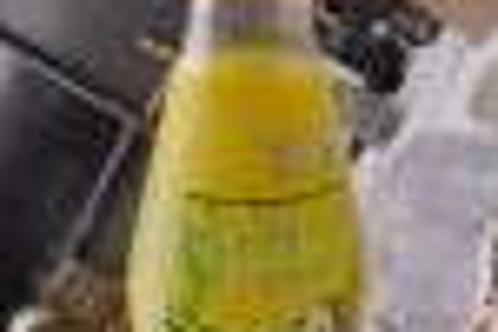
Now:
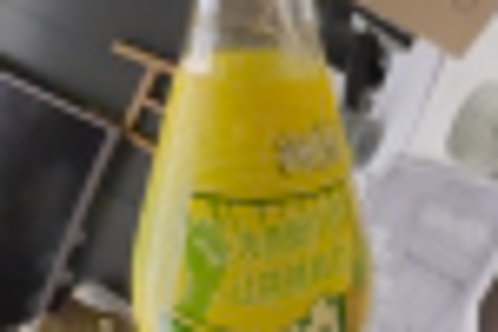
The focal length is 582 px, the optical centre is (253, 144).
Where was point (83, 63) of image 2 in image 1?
[107, 53]
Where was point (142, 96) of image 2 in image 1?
[163, 89]
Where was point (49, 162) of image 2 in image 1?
[66, 149]
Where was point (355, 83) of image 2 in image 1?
[373, 85]
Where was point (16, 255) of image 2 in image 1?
[25, 239]
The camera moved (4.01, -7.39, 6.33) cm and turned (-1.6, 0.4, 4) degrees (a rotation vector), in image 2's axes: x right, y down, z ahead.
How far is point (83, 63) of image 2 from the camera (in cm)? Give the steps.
Same point in image 1: (107, 53)
Lens distortion: too large to triangulate
Estimated depth ≈ 247.3 cm
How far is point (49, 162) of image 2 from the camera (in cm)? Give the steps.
Same point in image 1: (66, 149)
Lens distortion: too large to triangulate
Estimated depth ≈ 253.0 cm
